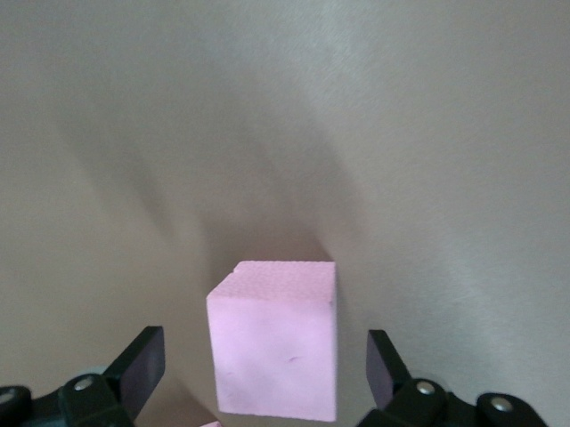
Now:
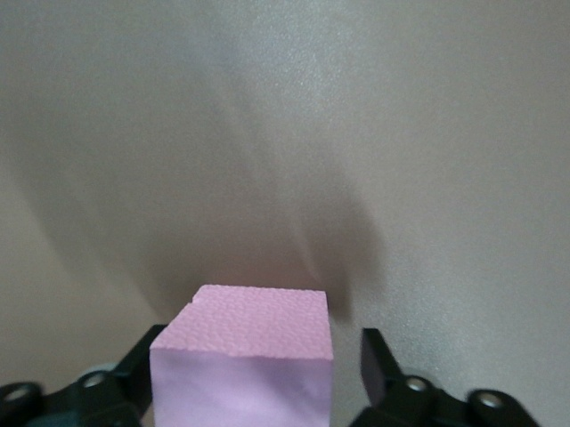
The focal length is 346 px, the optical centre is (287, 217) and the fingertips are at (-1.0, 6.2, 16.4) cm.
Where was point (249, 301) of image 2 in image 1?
[275, 270]
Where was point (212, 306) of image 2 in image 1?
[247, 274]
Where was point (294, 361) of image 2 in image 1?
[304, 303]
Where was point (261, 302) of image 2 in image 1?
[284, 270]
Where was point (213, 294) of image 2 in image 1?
[248, 266]
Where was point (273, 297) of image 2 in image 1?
[294, 267]
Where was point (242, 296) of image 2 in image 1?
[270, 267]
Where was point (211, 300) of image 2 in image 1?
[247, 270]
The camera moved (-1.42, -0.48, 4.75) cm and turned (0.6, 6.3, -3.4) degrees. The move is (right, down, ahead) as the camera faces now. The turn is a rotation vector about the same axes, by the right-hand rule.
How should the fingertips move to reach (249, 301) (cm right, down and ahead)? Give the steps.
Match in image 1: (275, 270)
Lens distortion: small
Without the rotation = (275, 270) rotated by (-0.6, -6.3, 3.4) degrees = (233, 272)
Shift in y = 272 − 301 = -29 px
Pixels from centre = 272 − 217 = 55 px
Depth = (focal length × move down − pixels from centre × move ahead) / shift = (346 × (-0.48) − 55 × 4.75) / (-29) = (-166.08 − 261.25) / (-29) = -427.33 / (-29) = 14.7 cm
Right of the camera = (x − centre x) × depth / focal length = (249 − 287) × 14.7 / 346 = -1.6 cm
Down from the camera = (y − centre y) × depth / focal length = (301 − 217) × 14.7 / 346 = 3.6 cm
Offset = (right, down, depth) − fingertips = (-1.6, 3.6, 14.7) − (-1.0, 6.2, 16.4) = (-0.6, -2.6, -1.7) cm
Between the fingers? no
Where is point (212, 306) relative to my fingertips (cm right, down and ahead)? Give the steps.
Match in image 1: (247, 274)
Lens distortion: small
Without the rotation = (247, 274) rotated by (-0.6, -6.3, 3.4) degrees = (204, 275)
Shift in y = 275 − 306 = -31 px
Pixels from centre = 275 − 217 = 58 px
Depth = (focal length × move down − pixels from centre × move ahead) / shift = (346 × (-0.48) − 58 × 4.75) / (-31) = (-166.08 − 275.5) / (-31) = -441.58 / (-31) = 14.2 cm
Right of the camera = (x − centre x) × depth / focal length = (212 − 287) × 14.2 / 346 = -3.1 cm
Down from the camera = (y − centre y) × depth / focal length = (306 − 217) × 14.2 / 346 = 3.7 cm
Offset = (right, down, depth) − fingertips = (-3.1, 3.7, 14.2) − (-1.0, 6.2, 16.4) = (-2.1, -2.5, -2.2) cm
Between the fingers? no
